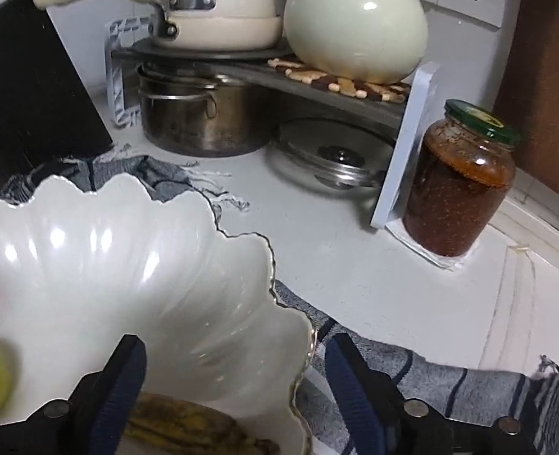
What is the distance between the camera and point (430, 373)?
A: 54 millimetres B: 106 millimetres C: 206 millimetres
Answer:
C
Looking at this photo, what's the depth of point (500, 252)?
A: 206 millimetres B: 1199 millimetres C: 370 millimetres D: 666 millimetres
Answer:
C
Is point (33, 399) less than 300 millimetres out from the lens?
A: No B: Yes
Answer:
B
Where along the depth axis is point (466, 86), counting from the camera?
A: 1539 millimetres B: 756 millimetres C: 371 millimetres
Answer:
C
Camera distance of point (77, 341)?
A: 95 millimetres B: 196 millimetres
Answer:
B
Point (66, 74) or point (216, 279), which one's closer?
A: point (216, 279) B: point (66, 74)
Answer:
A
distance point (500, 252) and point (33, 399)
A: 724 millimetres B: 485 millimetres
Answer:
B
